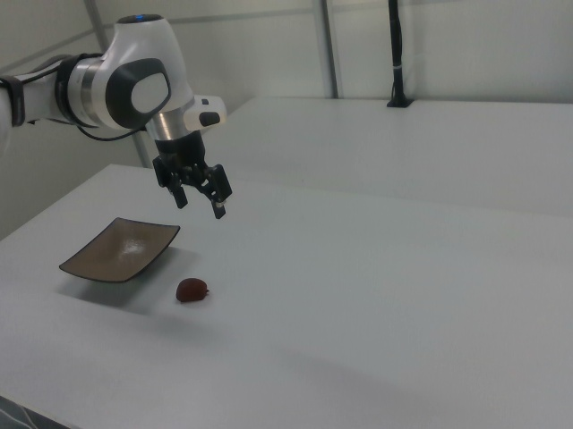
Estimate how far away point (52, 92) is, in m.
0.760
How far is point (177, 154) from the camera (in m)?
0.874
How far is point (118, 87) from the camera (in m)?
0.719
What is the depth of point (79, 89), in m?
0.738
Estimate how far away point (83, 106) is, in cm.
74.4
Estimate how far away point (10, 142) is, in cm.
59.6
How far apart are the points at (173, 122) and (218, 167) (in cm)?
10.9
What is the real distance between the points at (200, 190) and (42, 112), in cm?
27.5
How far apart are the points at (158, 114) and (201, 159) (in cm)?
11.2
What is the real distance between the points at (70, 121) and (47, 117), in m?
0.032
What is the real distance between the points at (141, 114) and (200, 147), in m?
0.161
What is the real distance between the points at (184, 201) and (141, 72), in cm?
31.9
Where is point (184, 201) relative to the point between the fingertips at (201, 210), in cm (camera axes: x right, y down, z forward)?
-3.5, -1.7, 2.1
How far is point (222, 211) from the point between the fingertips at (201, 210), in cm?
5.8
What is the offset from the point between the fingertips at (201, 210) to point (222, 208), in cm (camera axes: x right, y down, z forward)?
4.2, -0.3, -4.1
